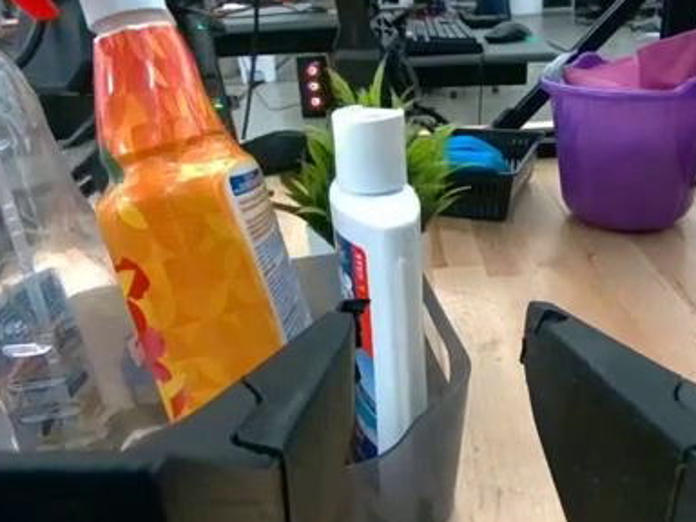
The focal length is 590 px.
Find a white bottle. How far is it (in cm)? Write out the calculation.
Pixel: (374, 198)
Edge pixels: (365, 109), (398, 437)
Span in pixels = sqrt((398 - 365)**2 + (437 - 109)**2) = 330 px
Actual span ~ 12.9 cm
Distance = focal length * actual span / span in pixels = 590 * 12.9 / 330 = 23.1 cm
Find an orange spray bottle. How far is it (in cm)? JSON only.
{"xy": [193, 238], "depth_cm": 21.5}
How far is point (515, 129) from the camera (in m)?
0.693
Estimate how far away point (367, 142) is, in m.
0.207
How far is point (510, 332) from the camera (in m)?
0.398
